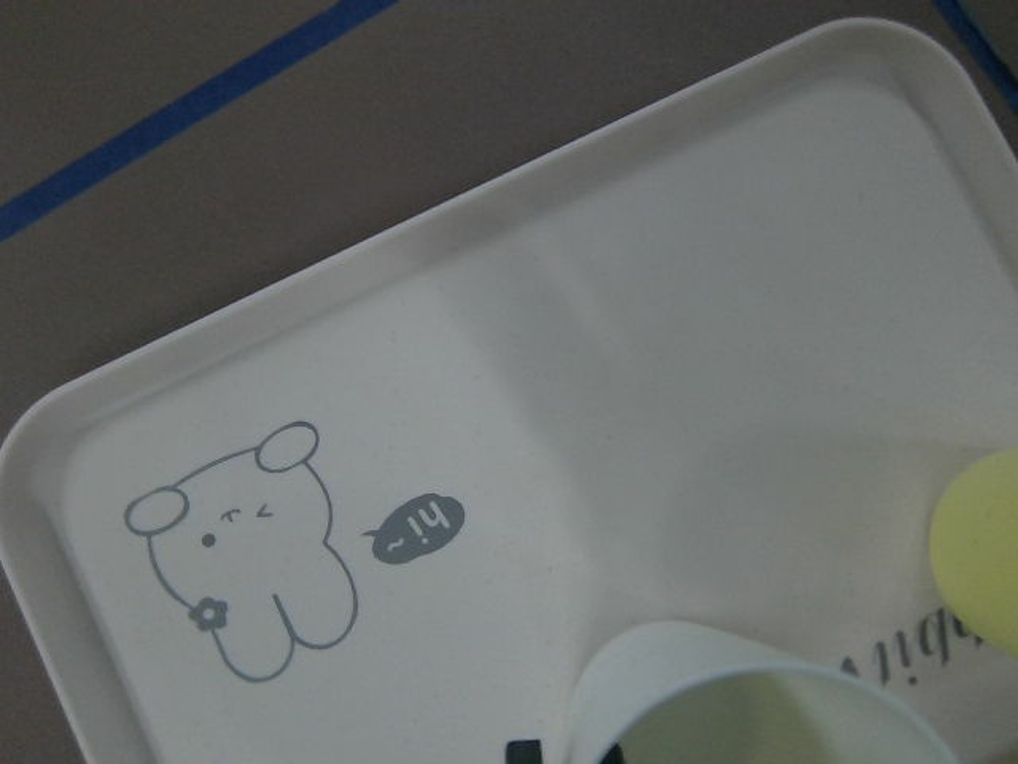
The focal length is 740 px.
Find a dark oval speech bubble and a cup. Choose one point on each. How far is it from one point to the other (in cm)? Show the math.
Dark oval speech bubble: pixel (425, 524), depth ≈ 21.4 cm
Cup: pixel (673, 707), depth ≈ 20.9 cm
Difference across the image ≈ 8.7 cm
Depth difference = 21.4 − 20.9 = 0.5 cm
Distance = √(difference across the image² + depth difference²) = √(8.7² + 0.5²) = 8.7 cm
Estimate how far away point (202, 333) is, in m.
0.21
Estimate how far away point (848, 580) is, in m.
0.21
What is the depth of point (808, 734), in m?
0.21
